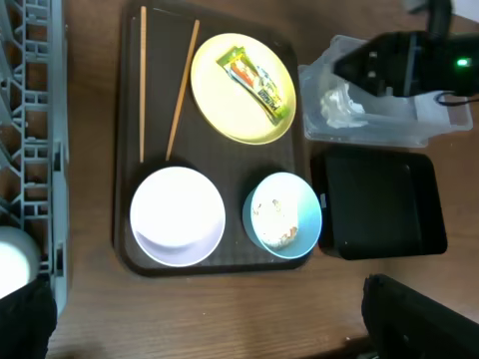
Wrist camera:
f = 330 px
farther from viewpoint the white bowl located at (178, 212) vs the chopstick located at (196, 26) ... The chopstick.
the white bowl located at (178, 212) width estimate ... 11.8 centimetres.
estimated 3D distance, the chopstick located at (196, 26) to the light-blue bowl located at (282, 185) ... 28.4 centimetres.
